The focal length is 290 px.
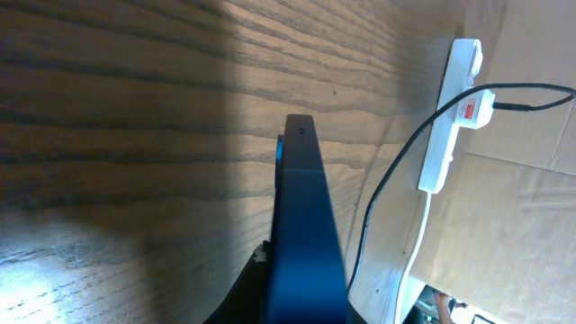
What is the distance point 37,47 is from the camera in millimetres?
70

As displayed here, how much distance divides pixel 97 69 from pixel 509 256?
0.911m

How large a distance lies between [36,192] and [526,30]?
0.871 m

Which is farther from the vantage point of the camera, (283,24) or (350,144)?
(350,144)

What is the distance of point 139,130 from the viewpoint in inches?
3.69

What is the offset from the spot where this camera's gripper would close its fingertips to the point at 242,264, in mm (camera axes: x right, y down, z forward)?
(-24, 20, 58)

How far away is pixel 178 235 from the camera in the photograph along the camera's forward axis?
0.382ft

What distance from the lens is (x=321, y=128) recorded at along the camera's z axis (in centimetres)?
17.9

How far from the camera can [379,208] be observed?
0.310 meters

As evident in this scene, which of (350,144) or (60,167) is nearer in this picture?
(60,167)

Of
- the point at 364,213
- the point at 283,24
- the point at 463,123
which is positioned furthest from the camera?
the point at 463,123

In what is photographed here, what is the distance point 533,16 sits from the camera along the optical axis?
0.632 metres

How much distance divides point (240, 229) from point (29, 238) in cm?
8.2

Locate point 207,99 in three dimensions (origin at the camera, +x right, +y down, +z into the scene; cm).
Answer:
(-3.1, -2.4, 11.1)

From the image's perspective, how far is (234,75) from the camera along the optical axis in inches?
4.63

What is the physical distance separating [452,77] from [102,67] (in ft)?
1.303

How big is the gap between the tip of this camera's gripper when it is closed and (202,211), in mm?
47

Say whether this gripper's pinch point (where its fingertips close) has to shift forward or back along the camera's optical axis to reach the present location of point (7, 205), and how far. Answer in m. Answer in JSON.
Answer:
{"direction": "back", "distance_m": 0.022}

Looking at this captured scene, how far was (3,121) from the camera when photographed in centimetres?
6.8

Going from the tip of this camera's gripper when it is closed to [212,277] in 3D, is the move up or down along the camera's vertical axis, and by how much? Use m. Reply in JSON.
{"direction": "down", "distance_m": 0.021}

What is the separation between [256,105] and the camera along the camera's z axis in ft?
0.431

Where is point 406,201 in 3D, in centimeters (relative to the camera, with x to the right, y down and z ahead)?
(15.7, 5.2, 39.5)

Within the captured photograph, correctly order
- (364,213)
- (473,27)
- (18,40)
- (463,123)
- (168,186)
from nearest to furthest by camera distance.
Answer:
1. (18,40)
2. (168,186)
3. (364,213)
4. (463,123)
5. (473,27)

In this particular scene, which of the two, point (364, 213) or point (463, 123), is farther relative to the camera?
point (463, 123)

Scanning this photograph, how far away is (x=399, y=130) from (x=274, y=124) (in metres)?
0.193

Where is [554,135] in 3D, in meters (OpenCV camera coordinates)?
(0.580, -0.059, 0.634)
